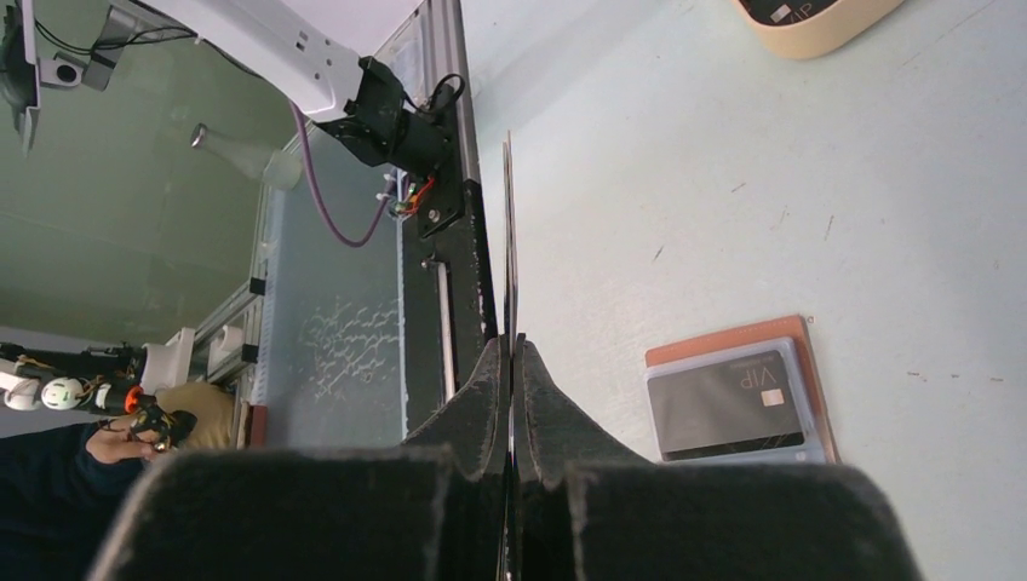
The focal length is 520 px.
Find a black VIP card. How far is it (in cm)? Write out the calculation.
Location: (726, 412)
Edges: (656, 423), (791, 396)
Span in pixels = √((791 - 656)² + (423 - 396)²) = 138 px
Real span ≈ 8.3 cm
Depth = focal length · real span / span in pixels = 520 · 8.3 / 138 = 31.3 cm
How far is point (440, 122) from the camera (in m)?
0.623
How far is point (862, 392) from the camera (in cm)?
28.0
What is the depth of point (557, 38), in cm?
53.8
